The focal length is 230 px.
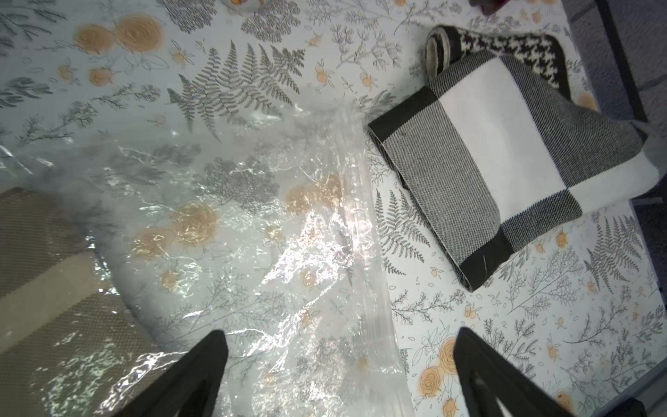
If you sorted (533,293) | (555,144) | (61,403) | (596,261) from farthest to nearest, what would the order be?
(596,261) → (533,293) → (555,144) → (61,403)

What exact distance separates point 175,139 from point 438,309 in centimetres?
34.6

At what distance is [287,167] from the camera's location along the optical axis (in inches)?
10.38

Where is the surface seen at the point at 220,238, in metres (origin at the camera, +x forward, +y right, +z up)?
(0.239, -0.119, -0.031)

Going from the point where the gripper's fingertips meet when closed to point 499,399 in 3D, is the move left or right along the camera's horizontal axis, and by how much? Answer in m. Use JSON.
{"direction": "right", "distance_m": 0.049}

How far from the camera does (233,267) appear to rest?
23.9cm

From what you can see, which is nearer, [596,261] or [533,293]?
[533,293]

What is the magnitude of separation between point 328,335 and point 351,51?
321mm

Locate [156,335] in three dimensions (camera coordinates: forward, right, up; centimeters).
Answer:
(21.7, -16.7, -11.2)

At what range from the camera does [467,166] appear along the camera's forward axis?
271 millimetres

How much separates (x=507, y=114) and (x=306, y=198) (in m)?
0.237

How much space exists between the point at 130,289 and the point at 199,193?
10.1 centimetres

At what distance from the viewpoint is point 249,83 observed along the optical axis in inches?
10.40

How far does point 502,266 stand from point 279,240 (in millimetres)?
297

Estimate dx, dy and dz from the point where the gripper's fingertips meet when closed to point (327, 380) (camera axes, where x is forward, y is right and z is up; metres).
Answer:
(0.152, -0.010, -0.121)

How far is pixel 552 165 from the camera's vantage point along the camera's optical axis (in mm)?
263

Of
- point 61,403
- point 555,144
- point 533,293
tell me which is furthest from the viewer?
point 533,293

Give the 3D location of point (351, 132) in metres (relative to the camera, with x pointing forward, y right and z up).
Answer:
(0.288, 0.017, 0.085)

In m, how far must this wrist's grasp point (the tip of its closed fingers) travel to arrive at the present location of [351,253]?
0.175

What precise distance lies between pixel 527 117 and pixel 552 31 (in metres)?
0.290

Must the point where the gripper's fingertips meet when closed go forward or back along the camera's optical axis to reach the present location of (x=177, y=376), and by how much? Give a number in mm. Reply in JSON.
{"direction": "back", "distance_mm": 26}

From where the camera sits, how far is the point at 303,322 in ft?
0.815

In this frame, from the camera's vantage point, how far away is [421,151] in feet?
0.908

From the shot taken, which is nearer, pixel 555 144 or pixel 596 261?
pixel 555 144

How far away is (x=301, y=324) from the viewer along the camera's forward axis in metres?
0.248

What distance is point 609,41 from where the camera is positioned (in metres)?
0.428

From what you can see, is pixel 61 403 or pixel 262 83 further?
pixel 262 83
